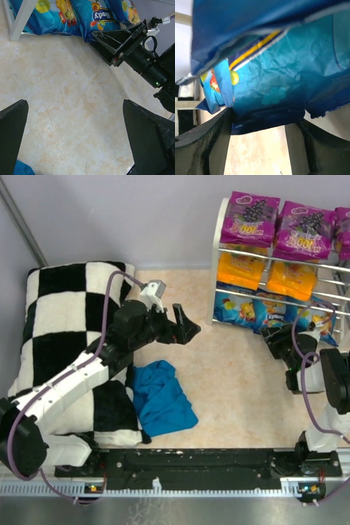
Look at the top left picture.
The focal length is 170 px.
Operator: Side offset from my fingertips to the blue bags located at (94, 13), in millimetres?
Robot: right: 46 mm
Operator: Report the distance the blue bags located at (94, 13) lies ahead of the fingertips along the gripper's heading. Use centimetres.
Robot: 31.4 cm
